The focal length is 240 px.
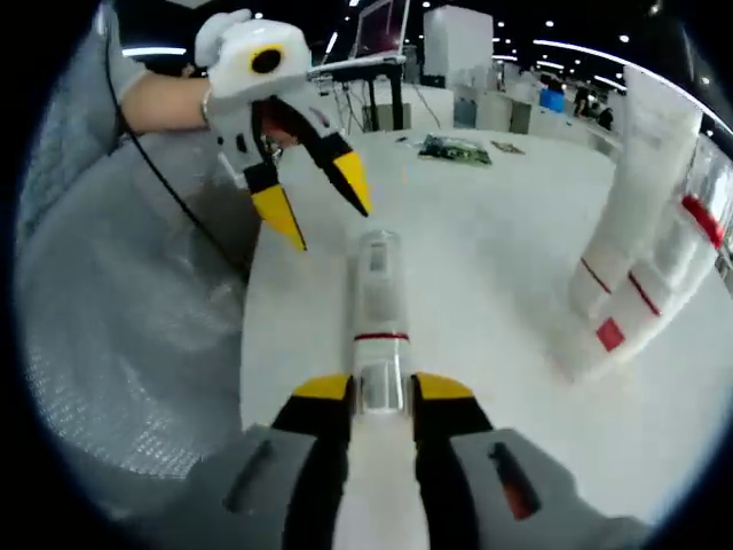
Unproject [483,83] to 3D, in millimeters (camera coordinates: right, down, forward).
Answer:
(1594, -2844, 2589)

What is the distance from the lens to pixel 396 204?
248mm

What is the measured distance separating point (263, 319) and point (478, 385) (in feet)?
0.485

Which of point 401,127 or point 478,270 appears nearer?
point 478,270

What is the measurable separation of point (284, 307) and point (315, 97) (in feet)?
0.555

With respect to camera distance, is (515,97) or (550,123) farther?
(515,97)

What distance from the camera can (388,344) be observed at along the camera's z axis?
112 mm

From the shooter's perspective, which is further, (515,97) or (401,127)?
(515,97)

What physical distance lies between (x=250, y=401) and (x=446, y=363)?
12.1cm

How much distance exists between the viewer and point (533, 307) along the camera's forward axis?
15.0cm

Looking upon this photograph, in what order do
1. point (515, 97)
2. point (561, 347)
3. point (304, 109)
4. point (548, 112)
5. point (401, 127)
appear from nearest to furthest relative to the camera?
1. point (561, 347)
2. point (304, 109)
3. point (401, 127)
4. point (548, 112)
5. point (515, 97)

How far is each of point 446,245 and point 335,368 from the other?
0.133m

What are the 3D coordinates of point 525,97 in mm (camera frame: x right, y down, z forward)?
(1855, -2179, 2045)

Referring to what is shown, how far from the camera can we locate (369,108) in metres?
1.517

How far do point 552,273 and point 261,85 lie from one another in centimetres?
27.8

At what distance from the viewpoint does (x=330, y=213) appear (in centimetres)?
24.2

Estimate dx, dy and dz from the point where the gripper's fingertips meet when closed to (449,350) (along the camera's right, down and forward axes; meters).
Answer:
(0.031, -0.006, 0.007)

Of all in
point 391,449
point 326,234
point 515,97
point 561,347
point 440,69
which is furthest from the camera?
point 440,69

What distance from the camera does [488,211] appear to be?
0.773ft

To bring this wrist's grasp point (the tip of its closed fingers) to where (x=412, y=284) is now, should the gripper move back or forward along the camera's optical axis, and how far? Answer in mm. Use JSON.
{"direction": "forward", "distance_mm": 44}

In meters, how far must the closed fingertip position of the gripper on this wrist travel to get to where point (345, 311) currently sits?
0.054

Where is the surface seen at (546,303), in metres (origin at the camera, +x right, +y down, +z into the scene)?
(0.129, 0.027, 0.151)

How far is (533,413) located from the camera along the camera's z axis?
0.325 feet

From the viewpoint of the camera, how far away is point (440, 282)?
6.76 inches

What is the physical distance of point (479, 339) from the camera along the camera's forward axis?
5.42 inches

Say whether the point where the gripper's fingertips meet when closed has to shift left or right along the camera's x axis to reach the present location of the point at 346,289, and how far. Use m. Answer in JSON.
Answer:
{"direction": "left", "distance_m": 0.036}

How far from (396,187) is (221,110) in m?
0.209
